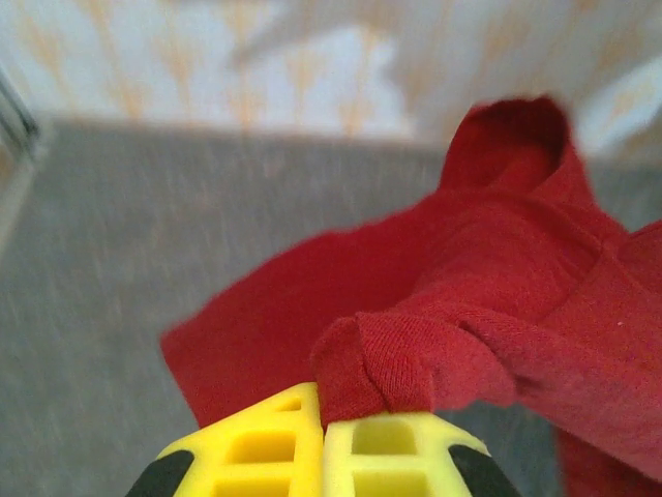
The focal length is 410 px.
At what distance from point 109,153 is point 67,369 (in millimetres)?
260

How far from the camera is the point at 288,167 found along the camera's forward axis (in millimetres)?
519

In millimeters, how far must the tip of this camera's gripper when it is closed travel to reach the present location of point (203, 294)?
355

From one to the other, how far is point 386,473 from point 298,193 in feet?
1.50

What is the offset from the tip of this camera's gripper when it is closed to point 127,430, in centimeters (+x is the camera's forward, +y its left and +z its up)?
(26.2, 17.6, -12.5)

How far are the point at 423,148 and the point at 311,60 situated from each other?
0.647 feet

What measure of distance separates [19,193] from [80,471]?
310 millimetres

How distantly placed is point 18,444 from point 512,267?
0.41m

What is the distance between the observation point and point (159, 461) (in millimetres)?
61

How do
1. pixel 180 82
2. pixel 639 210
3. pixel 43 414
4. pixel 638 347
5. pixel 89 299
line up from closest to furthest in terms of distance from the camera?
pixel 638 347 → pixel 43 414 → pixel 89 299 → pixel 180 82 → pixel 639 210

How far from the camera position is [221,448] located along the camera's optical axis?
6.3cm

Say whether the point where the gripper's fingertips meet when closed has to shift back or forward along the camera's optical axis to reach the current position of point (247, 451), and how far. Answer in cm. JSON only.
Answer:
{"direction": "back", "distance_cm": 2.2}

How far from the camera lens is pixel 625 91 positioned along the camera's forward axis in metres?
0.52

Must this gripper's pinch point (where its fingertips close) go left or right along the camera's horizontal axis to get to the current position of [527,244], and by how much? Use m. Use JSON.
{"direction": "right", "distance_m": 0.090}

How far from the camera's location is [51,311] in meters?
0.40

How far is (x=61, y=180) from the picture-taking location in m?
0.47

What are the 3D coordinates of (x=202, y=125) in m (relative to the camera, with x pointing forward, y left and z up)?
(0.535, 0.163, 0.163)

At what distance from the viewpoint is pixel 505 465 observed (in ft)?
1.24

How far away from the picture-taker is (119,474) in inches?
13.36

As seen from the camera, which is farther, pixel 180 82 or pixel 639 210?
pixel 639 210

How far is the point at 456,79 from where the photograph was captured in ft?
1.62

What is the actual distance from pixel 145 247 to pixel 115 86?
0.21m

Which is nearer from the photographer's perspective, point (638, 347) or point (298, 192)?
point (638, 347)

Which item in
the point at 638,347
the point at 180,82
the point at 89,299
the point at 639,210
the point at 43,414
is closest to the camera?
the point at 638,347

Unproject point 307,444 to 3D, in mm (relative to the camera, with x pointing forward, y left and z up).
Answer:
(64, 3, -31)

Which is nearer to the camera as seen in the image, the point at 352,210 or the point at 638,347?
the point at 638,347

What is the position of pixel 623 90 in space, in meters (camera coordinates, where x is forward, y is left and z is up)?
(0.514, -0.379, 0.202)
